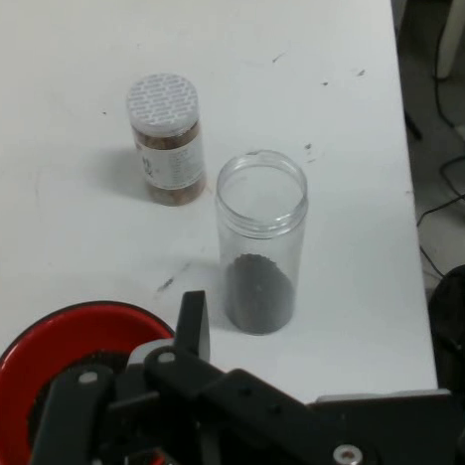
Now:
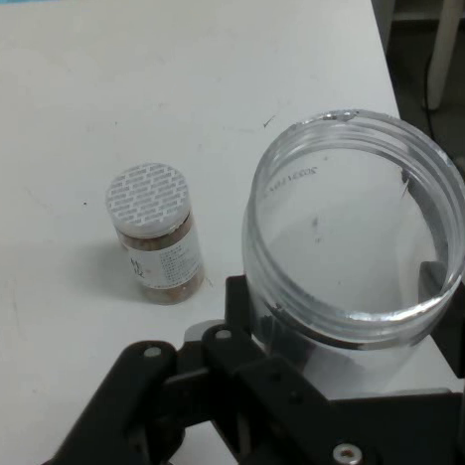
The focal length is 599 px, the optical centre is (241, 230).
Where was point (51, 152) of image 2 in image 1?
[77, 65]
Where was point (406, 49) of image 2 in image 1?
[424, 17]
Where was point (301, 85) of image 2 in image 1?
[312, 28]
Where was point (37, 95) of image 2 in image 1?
[68, 13]
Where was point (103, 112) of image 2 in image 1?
[127, 35]
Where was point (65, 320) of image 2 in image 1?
[79, 209]
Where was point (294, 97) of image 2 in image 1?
[304, 38]
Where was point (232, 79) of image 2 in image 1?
[249, 16]
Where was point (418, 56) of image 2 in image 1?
[435, 25]
